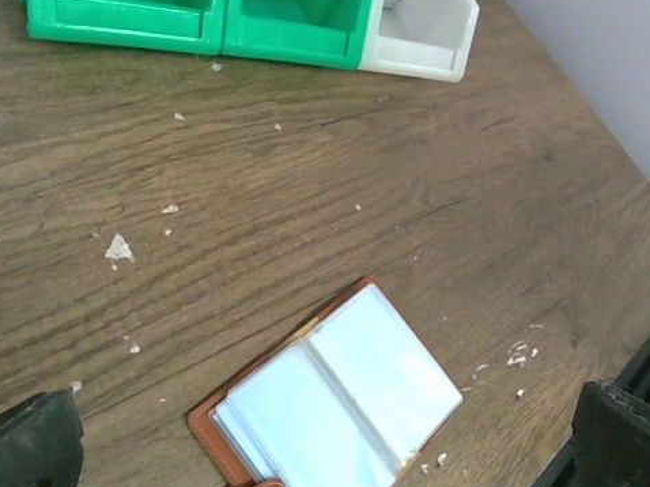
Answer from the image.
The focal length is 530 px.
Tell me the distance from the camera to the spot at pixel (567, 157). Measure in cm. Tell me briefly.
About 58.5 cm.
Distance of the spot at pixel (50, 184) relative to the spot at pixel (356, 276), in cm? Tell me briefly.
I get 20.0 cm.
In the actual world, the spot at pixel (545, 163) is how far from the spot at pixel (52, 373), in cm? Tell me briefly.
approx 49.4 cm
